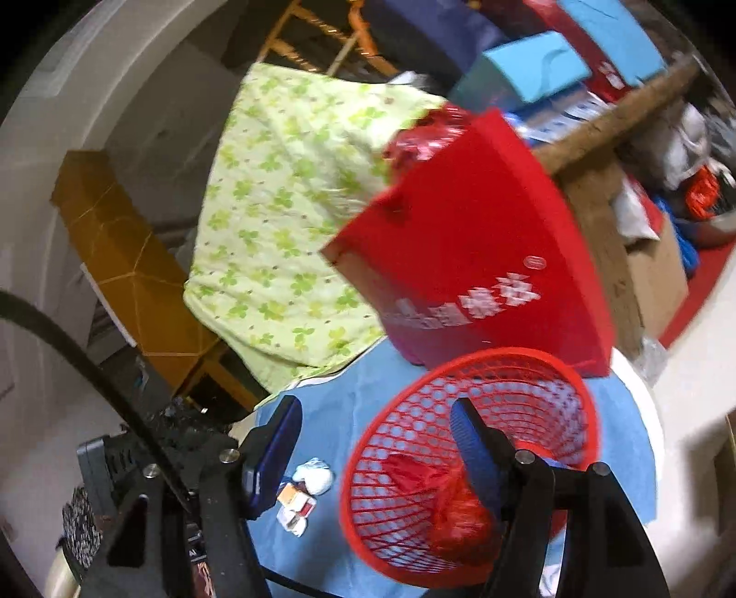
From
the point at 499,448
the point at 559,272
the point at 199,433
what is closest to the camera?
the point at 499,448

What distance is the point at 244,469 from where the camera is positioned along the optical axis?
2.85 inches

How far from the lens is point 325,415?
2.597 ft

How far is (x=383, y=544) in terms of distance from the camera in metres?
0.20

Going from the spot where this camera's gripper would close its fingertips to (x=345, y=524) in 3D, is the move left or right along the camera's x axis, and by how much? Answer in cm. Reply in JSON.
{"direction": "left", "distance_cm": 2.5}

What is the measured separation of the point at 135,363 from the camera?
11.154ft

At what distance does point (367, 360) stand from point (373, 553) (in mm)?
725

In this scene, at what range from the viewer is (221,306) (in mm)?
1266

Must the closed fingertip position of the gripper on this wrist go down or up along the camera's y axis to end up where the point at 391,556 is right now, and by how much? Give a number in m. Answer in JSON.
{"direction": "down", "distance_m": 0.166}

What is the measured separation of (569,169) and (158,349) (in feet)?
5.76

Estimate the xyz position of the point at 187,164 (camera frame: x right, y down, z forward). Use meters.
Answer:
(-2.249, -1.932, 2.470)

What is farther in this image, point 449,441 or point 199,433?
point 199,433

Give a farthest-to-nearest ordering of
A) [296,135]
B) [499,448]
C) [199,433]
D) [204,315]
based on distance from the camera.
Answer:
[204,315] → [199,433] → [296,135] → [499,448]

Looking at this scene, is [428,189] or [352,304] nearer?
[428,189]

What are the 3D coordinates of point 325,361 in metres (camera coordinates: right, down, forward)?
(-0.192, 0.154, 1.132)

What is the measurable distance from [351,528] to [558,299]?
0.28 metres

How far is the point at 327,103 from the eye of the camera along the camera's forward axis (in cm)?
70.8

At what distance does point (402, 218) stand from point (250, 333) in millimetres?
1166

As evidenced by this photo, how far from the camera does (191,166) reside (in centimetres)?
255.7

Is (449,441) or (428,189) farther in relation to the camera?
(449,441)

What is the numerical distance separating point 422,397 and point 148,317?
1474 millimetres

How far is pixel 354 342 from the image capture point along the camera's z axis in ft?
3.57

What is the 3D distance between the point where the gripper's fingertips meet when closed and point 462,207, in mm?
169

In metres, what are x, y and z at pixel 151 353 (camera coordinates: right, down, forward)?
(-1.223, 0.163, 1.204)

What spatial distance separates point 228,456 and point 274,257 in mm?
1230

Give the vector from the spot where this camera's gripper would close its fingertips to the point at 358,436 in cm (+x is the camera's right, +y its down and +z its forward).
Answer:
(-3.1, 20.6, 44.8)

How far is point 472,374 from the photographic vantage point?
294 millimetres
